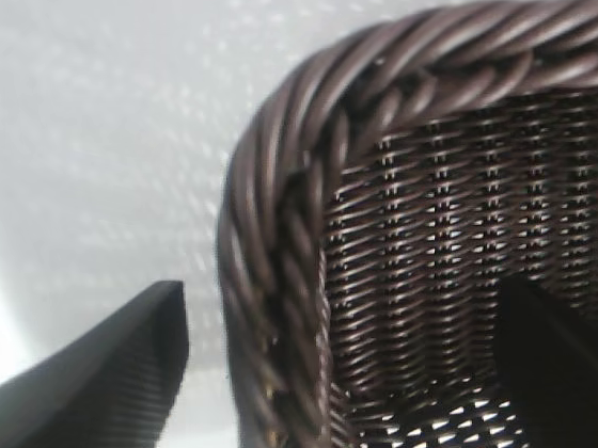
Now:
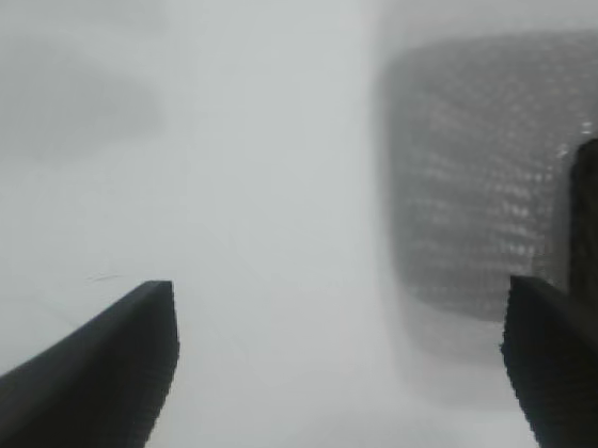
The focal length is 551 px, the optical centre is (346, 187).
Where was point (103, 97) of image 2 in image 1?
out of view
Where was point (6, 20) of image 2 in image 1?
out of view
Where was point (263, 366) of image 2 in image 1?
out of view
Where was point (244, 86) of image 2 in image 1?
out of view
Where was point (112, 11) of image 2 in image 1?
out of view
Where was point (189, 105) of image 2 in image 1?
out of view
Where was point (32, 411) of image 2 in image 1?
on the gripper
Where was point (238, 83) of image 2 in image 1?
out of view
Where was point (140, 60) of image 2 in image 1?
out of view
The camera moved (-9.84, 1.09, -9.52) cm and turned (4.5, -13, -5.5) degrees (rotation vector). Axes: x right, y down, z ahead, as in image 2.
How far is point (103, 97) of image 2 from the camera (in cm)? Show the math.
In image 1: out of view, so can't triangulate
Depth by eye ~ 27.9 cm
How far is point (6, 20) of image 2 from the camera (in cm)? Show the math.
In image 1: out of view, so can't triangulate
Depth by eye ~ 26.8 cm
